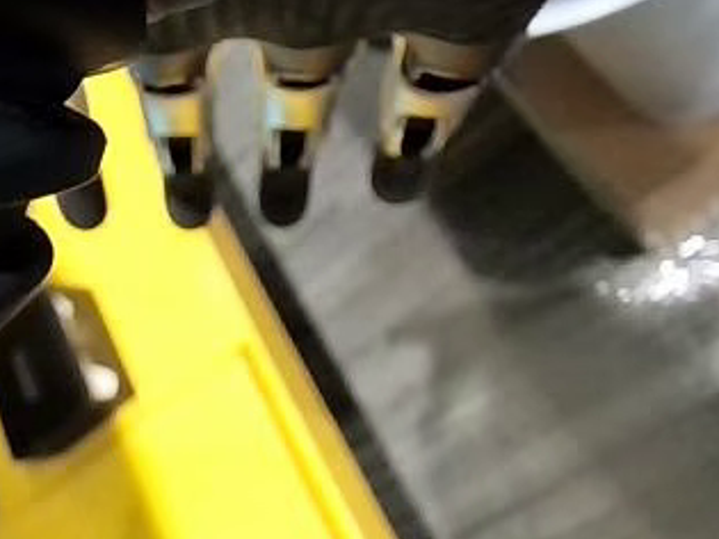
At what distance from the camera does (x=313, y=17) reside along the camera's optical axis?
0.326 ft

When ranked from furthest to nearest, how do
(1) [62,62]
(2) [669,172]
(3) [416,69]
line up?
(2) [669,172], (3) [416,69], (1) [62,62]

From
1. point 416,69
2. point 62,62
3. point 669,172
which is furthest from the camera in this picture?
point 669,172

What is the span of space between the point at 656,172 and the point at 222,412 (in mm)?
308

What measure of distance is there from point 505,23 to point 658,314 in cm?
52.4

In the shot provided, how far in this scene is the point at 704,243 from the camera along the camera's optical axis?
58.5 centimetres

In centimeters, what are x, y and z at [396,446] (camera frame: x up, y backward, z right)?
(-15.9, -63.4, 3.1)

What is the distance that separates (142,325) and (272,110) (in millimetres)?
368

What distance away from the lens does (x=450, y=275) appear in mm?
636

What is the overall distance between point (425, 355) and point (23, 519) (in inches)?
14.62

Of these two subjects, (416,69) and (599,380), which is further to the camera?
(599,380)

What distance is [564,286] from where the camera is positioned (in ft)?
2.005

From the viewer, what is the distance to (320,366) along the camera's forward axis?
666 millimetres

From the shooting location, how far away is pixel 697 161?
480 mm

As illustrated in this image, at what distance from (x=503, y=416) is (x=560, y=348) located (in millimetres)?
71

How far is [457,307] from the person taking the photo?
63.2cm

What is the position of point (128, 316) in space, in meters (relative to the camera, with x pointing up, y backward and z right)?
(-0.034, -0.487, -0.168)

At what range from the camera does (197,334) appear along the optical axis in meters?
0.470

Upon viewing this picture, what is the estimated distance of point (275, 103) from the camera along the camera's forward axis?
5.80 inches

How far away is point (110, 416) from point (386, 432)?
0.261 metres

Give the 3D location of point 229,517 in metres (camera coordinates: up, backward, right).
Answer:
(-0.166, -0.445, -0.085)

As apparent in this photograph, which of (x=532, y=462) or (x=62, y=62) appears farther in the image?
(x=532, y=462)
